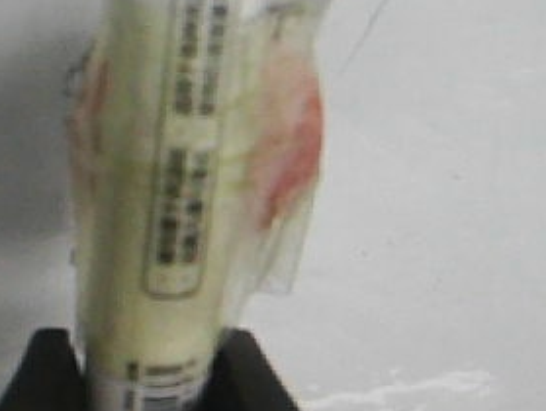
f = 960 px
From the camera, how far is point 243,145 in millimetres?
84
how far away is point 541,308 from the camera in this shot
(Unit: millimetres)
199
So which is further, point 486,357 or point 169,61?
point 486,357
From where this photo was taken, how far away is point 378,141 in millimetres?
167
distance camera point 147,98
(Unit: millimetres)
80
Point 329,286 — depth in millimetres?
182
Determine the distance from point 169,61 to point 329,286. (Unit: millimetres)
109
